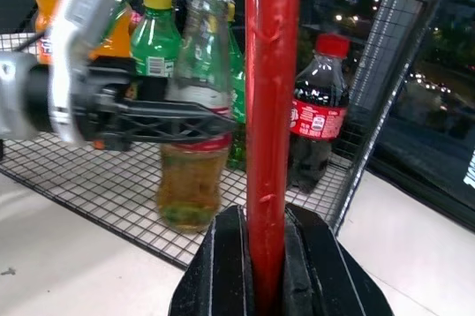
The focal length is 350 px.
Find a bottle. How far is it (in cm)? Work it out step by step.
Location: (320, 101)
Edges: (308, 193), (329, 34)
Span in the image = sqrt((329 - 308)^2 + (193 - 34)^2) = 160 px
True span ≈ 16.1 cm
Depth = focal length * true span / span in the image = 350 * 16.1 / 160 = 35.2 cm
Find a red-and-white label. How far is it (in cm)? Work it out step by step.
Location: (314, 122)
Edges: (314, 139), (319, 107)
Span in the image = sqrt((319 - 314)^2 + (139 - 107)^2) = 32 px
True span ≈ 3.1 cm
Depth = focal length * true span / span in the image = 350 * 3.1 / 32 = 33.9 cm
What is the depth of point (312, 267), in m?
0.07
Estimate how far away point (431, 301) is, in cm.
28.8
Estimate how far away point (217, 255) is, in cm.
7.1
